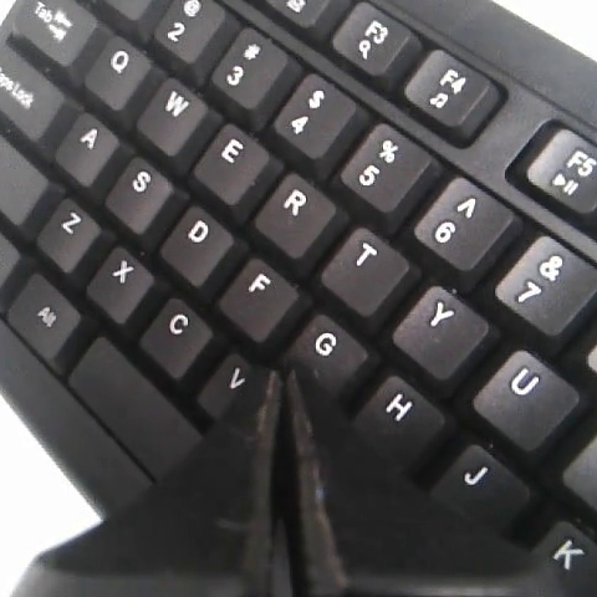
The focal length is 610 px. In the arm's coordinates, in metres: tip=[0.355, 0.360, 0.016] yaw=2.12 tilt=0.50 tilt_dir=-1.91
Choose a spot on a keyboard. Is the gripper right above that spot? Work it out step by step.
Keyboard: at (164, 198)
Spot straight below the gripper: (296, 435)
Gap right in the picture ≈ -0.033 m
Gap up in the picture ≈ 0.051 m
Picture right, in the arm's axes = (cos(yaw), sin(yaw)) = (cos(2.12), sin(2.12)) = (-0.522, 0.853)
Picture up, in the arm's axes = (-sin(yaw), cos(yaw)) = (-0.853, -0.522)
Move = gap right * picture right + gap up * picture up = -0.033 * (-0.522, 0.853) + 0.051 * (-0.853, -0.522) = (-0.026, -0.055) m
Goal = tip + move = (0.355, 0.360) + (-0.026, -0.055) = (0.329, 0.305) m
Distance to move = sqrt((-0.026)^2 + (-0.055)^2) = 0.061 m
Lined up (within 0.02 m)? 0.061 >= 0.02, so no
